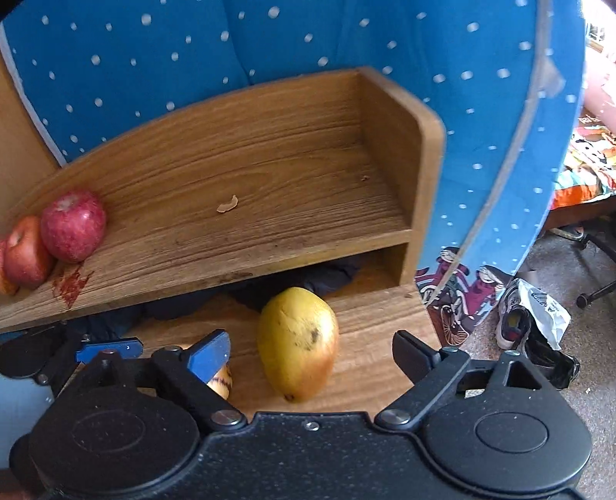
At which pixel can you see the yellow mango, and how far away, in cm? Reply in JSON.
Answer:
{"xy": [297, 342], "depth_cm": 16.0}

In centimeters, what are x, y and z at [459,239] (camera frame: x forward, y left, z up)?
(32.9, -18.7, 3.3)

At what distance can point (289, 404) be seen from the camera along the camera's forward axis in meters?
0.183

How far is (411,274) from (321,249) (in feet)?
0.276

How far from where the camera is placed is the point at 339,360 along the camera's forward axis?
0.197m

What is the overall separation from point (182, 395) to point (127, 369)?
0.095ft

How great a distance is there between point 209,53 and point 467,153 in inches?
9.08

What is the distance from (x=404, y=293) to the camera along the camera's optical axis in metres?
0.221

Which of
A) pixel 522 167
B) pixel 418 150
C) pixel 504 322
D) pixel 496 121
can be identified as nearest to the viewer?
pixel 418 150

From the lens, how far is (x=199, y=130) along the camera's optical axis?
7.67 inches

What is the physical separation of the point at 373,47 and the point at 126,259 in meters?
0.251

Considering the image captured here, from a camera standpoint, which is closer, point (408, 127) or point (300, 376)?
point (408, 127)

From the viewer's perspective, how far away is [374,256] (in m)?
0.238

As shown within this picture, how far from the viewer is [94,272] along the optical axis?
0.192 meters

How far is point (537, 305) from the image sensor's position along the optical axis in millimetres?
749

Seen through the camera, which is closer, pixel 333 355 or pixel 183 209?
pixel 333 355

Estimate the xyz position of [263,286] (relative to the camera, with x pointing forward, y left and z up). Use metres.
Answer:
(0.214, 0.036, -0.016)

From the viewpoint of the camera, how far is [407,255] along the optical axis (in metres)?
0.194
